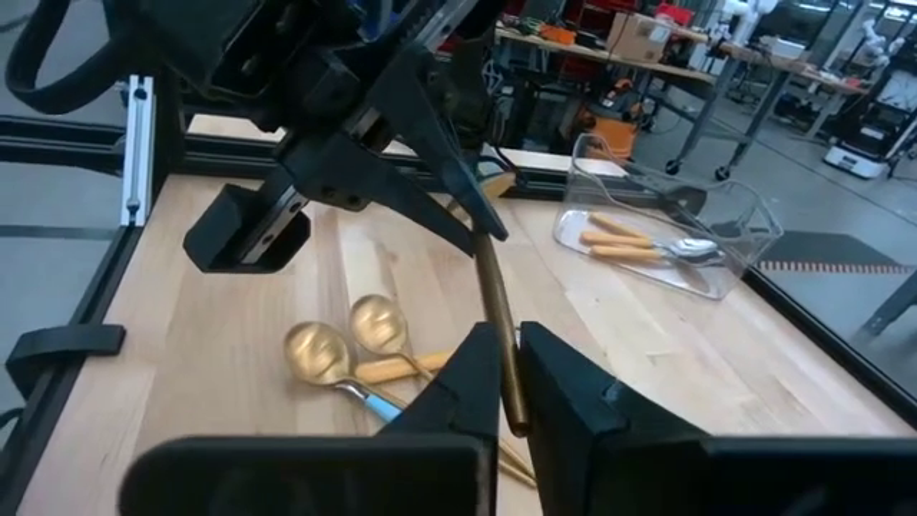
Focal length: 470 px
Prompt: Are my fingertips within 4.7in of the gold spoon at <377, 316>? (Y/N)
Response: N

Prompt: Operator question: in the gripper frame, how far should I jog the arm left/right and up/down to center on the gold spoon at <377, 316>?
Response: left by 3.2in, down by 4.6in

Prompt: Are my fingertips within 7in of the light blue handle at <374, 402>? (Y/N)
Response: N

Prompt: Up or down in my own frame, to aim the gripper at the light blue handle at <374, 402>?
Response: down

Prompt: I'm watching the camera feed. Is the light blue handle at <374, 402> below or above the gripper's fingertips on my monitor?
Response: below

